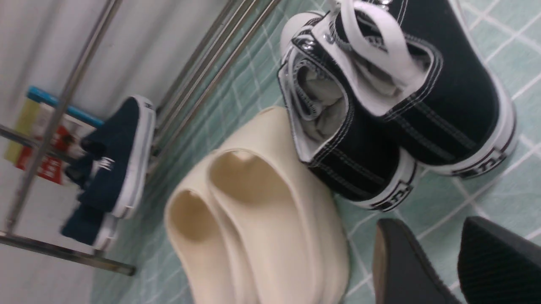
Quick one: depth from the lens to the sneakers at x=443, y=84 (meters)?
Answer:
0.206 meters or so.
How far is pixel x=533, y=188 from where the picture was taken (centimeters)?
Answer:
It's about 21.8 centimeters away.
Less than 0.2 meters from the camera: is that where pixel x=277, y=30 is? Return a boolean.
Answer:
false
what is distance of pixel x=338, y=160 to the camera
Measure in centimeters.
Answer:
I'd estimate 25.8 centimeters.
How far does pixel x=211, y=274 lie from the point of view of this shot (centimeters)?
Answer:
40.8 centimeters.
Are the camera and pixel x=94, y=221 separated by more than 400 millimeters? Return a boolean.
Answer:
true
